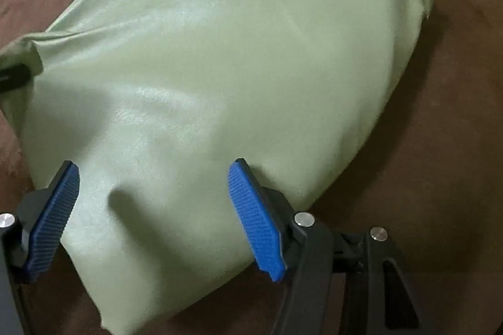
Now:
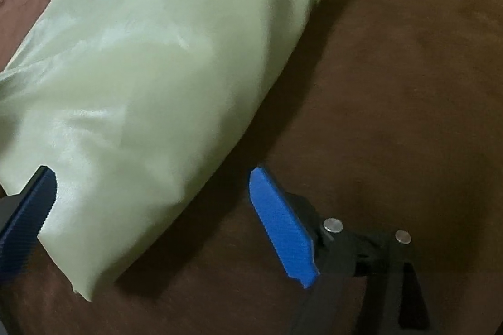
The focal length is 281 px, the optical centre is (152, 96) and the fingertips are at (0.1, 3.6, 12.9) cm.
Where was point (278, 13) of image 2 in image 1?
[399, 18]
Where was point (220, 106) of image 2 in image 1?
[342, 115]
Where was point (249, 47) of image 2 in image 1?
[374, 49]
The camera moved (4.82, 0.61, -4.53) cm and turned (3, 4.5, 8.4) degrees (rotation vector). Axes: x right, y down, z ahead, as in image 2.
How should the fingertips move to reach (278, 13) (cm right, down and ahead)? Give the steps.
In image 1: (399, 18)
Lens distortion: too large to triangulate
Depth: about 18.5 cm
Right of the camera: about 9.2 cm
Down from the camera: about -6.1 cm
From the fingertips = (right, down, depth) - fingertips = (9.2, -6.1, 18.5) - (0.1, 3.6, 12.9) = (9.1, -9.7, 5.6) cm
Between the fingers? no
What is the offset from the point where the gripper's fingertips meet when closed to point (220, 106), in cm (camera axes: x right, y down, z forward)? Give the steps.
In image 1: (342, 115)
Lens distortion: too large to triangulate
Depth: about 17.3 cm
Right of the camera = (x - centre x) * depth / focal length = (220 - 152) * 17.3 / 281 = 4.2 cm
Down from the camera = (y - centre y) * depth / focal length = (106 - 96) * 17.3 / 281 = 0.6 cm
From the fingertips = (right, down, depth) - fingertips = (4.2, 0.6, 17.3) - (0.1, 3.6, 12.9) = (4.1, -3.0, 4.4) cm
Between the fingers? no
